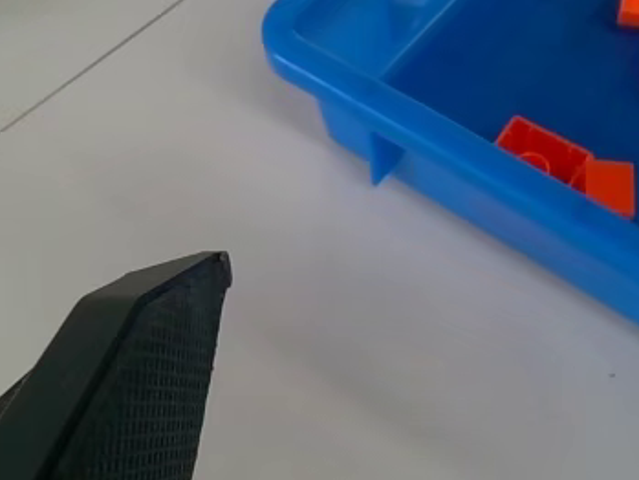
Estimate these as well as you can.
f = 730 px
Estimate the distance between the camera and the surface at (x=528, y=376). Use cm. Just the number.
Answer:
21.7
Is the surface at (x=557, y=350) more distant from the camera than 30cm?
Answer:
no
Which is the far one, the surface at (x=359, y=349) or the surface at (x=610, y=72)?
Answer:
surface at (x=610, y=72)
